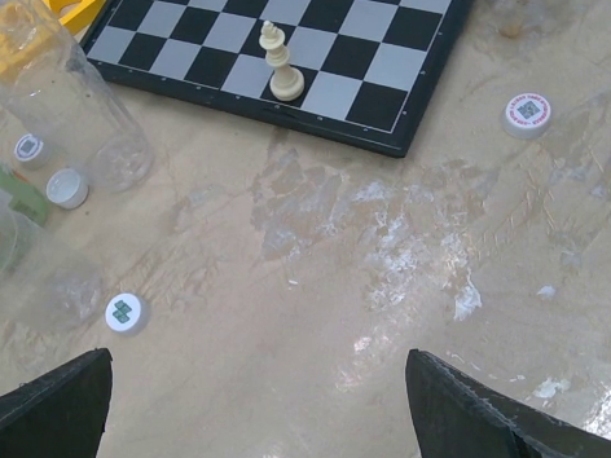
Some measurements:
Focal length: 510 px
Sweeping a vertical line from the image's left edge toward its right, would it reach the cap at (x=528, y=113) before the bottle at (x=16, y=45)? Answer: no
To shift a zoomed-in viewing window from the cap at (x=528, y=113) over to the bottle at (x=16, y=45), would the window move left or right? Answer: left
